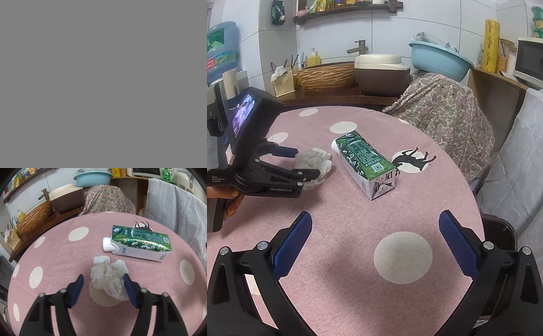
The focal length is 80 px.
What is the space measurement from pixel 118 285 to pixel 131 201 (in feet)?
3.583

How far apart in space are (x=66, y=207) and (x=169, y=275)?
0.573m

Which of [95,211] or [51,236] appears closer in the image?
[51,236]

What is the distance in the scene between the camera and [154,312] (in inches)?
3.38

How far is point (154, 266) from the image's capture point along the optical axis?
0.455 feet

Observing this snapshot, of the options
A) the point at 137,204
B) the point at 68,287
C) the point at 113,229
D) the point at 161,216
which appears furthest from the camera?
the point at 137,204

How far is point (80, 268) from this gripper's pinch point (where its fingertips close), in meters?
0.057

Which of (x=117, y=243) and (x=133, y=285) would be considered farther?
(x=117, y=243)

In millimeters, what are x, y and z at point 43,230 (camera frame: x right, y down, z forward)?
(-396, -157, 394)

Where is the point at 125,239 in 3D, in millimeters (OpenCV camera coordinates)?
(36, -25, 126)

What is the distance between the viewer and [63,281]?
0.470ft

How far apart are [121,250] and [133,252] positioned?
23 millimetres

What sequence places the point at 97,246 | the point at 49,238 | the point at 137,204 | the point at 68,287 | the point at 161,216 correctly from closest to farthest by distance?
the point at 68,287 < the point at 97,246 < the point at 49,238 < the point at 161,216 < the point at 137,204

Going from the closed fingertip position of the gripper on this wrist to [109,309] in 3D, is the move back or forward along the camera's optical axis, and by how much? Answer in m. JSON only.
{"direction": "back", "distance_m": 0.025}

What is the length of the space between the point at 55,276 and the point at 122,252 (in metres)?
0.157

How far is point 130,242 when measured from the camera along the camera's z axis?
0.407 feet

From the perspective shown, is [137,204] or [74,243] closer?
[74,243]

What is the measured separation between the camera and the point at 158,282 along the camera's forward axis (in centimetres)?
11.8

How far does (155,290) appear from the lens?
0.359ft

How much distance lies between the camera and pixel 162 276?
0.399 ft

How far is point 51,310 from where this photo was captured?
0.103 meters

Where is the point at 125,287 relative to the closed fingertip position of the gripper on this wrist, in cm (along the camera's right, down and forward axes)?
(2.9, 0.9, -3.2)

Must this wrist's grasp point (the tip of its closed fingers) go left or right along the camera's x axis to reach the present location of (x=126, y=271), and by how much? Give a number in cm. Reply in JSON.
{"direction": "right", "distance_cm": 3.7}

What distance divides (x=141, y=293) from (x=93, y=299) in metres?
0.083

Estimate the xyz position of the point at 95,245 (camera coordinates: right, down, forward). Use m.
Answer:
(-0.020, -0.022, 0.193)

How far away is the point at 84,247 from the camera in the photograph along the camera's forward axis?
0.635ft

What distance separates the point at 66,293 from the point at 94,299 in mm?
64
